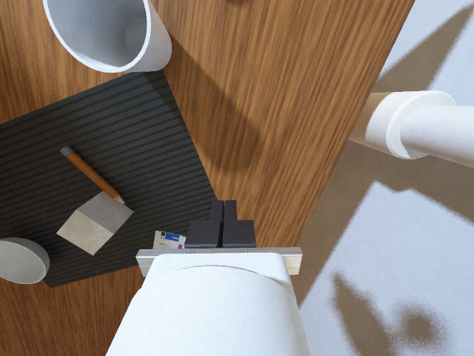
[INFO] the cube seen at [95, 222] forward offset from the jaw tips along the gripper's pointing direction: 7.5 cm
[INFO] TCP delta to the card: left 11.4 cm, then down 16.5 cm, then forward 12.5 cm
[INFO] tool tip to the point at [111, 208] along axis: 11.0 cm
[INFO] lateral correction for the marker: left 20.7 cm
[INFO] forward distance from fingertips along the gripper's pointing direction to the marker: 12.6 cm
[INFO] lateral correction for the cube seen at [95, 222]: left
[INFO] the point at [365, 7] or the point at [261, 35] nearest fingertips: the point at [261, 35]
